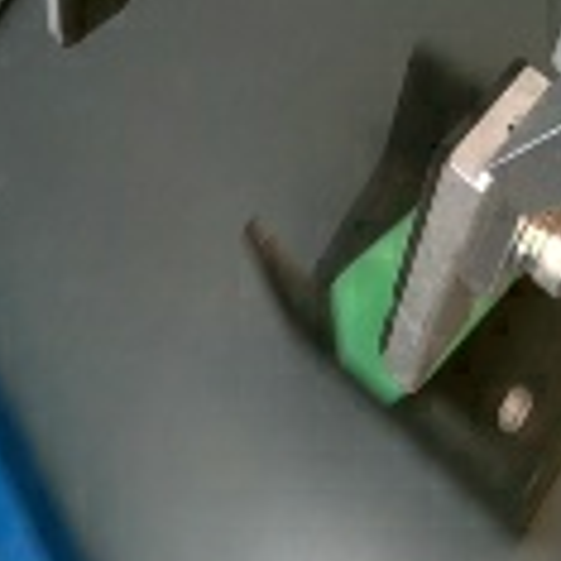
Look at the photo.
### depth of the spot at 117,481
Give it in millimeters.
Around 347 mm.

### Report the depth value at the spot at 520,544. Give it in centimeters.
Around 30.3 cm.

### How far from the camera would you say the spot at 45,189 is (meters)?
0.410 m, roughly.

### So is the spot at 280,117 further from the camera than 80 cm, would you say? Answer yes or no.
no

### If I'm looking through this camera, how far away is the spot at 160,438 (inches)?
About 13.7 in from the camera.

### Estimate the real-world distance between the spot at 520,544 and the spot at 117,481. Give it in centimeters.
Straight line: 17.5 cm.

